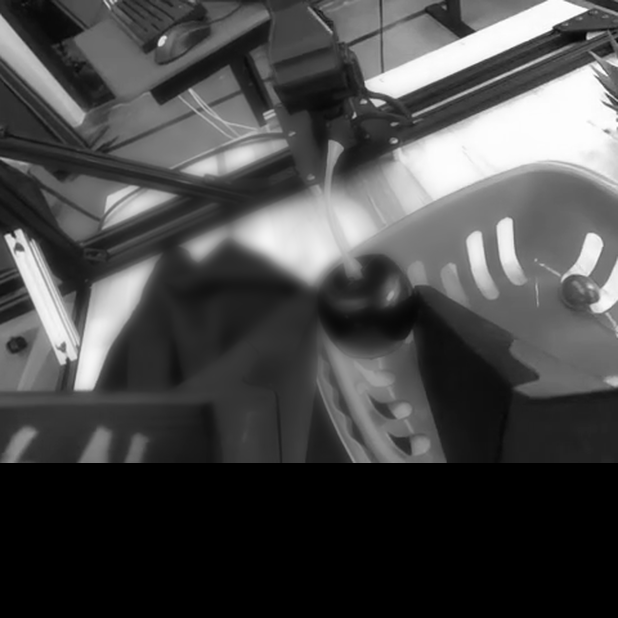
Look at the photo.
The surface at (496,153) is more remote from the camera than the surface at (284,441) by 38.6cm.
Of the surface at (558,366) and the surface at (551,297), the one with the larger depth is the surface at (551,297).
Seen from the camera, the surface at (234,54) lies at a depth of 86.2cm.
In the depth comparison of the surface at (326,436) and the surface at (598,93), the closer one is the surface at (326,436).
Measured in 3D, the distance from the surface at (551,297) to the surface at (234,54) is 76.4cm.
